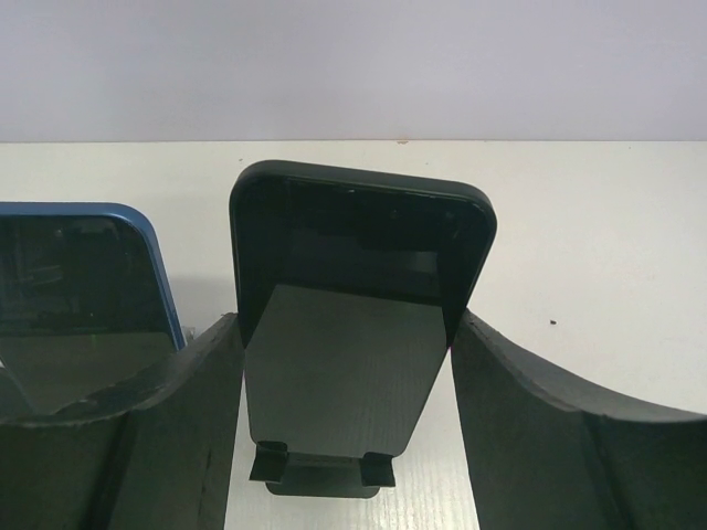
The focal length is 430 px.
| point (x=571, y=162) distance to camera | 380 millimetres |
| proximity winner point (x=524, y=219) vs the blue-edged phone seen at (x=77, y=277) | the blue-edged phone seen at (x=77, y=277) |
| point (x=160, y=232) distance from viewpoint | 323 millimetres |
| the black phone stand seen at (x=344, y=377) camera range | 155 millimetres |
